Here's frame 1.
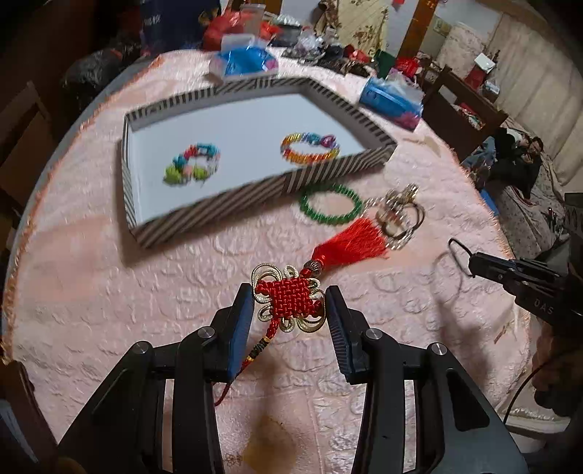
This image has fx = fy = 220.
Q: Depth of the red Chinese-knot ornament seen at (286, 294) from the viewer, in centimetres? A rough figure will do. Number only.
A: 12
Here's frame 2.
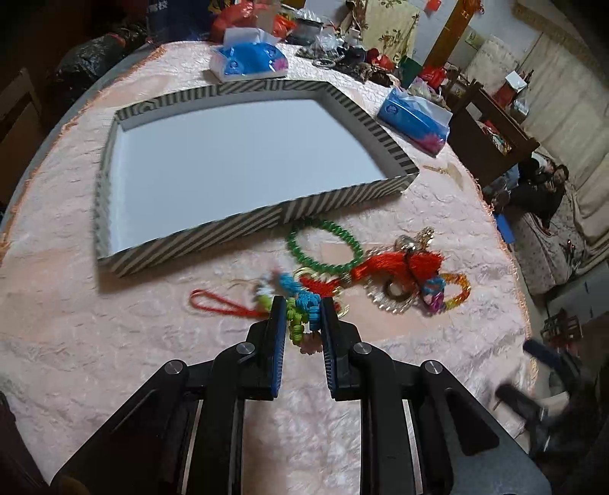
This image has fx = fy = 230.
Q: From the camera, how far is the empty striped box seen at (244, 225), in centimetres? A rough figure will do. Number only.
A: 18
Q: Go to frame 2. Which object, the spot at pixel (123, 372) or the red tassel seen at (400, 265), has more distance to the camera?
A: red tassel seen at (400, 265)
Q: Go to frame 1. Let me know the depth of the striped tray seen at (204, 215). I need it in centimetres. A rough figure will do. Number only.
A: 19
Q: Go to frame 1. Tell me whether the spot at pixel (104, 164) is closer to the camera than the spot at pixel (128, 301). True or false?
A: False
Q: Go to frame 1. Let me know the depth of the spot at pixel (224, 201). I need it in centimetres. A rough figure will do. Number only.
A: 19
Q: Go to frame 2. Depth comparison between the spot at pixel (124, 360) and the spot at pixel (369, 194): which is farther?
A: spot at pixel (369, 194)
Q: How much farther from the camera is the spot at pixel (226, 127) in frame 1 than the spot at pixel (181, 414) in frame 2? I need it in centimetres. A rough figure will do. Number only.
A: 23
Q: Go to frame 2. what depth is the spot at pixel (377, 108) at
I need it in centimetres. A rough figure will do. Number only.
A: 39
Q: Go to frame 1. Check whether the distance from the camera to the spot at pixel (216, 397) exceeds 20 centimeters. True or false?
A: False
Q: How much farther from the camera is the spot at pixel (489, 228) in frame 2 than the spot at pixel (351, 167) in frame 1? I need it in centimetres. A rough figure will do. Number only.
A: 6
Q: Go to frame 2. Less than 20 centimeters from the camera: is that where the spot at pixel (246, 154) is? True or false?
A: False
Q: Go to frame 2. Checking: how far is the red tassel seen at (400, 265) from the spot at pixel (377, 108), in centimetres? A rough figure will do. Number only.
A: 36
